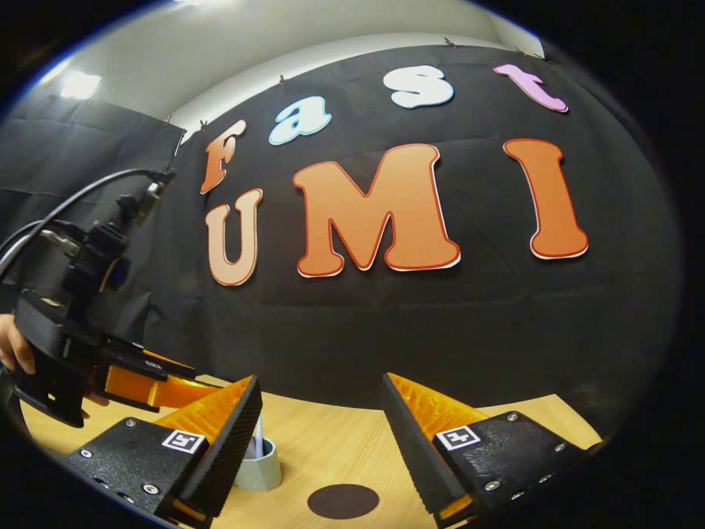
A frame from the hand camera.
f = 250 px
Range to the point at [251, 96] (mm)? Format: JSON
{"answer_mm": 824}
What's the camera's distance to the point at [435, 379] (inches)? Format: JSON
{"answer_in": 18.6}
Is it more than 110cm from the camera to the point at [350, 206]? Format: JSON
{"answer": false}
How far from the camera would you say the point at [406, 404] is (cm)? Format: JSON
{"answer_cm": 10.3}
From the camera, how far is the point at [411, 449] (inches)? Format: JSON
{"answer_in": 2.9}
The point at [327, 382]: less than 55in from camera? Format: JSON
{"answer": true}
